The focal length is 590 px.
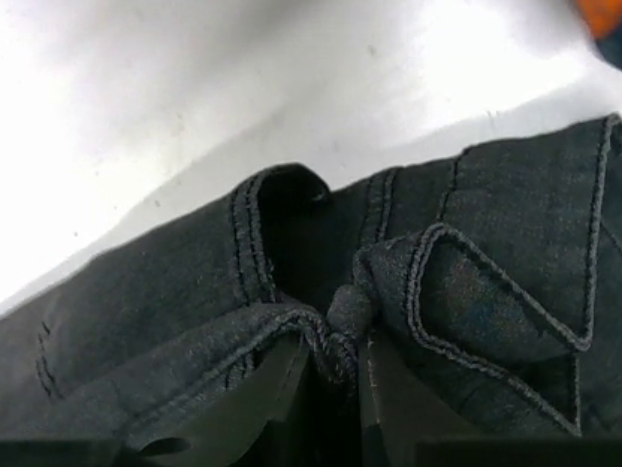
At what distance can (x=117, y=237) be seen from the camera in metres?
0.333

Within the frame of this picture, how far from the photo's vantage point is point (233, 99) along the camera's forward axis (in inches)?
11.60

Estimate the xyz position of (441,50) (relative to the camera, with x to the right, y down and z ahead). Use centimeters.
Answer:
(5.7, -7.9, 25.3)

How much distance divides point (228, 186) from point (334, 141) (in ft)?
0.199

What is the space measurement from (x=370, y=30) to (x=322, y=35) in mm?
23

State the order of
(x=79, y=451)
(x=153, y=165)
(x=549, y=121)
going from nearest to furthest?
(x=79, y=451), (x=549, y=121), (x=153, y=165)

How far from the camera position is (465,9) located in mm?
247

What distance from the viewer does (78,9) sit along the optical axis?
32.2 centimetres

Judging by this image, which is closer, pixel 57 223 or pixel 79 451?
pixel 79 451

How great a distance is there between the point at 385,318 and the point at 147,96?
0.726 ft

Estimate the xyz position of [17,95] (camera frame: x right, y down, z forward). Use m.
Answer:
(-0.164, -0.077, 0.346)

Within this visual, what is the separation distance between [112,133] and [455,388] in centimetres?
24.7

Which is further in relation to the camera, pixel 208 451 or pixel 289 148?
pixel 289 148

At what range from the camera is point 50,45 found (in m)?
0.333

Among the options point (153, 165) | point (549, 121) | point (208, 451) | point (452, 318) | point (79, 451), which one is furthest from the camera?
point (153, 165)

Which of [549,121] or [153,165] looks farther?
[153,165]

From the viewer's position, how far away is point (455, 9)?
0.249 meters

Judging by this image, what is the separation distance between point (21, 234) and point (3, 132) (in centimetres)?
5.9

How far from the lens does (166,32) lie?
0.998ft

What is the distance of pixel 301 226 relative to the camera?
0.215 metres

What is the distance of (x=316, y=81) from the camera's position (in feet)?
0.910

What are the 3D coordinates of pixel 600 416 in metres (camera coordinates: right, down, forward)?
(0.106, 0.067, 0.206)

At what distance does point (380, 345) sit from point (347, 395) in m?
0.014
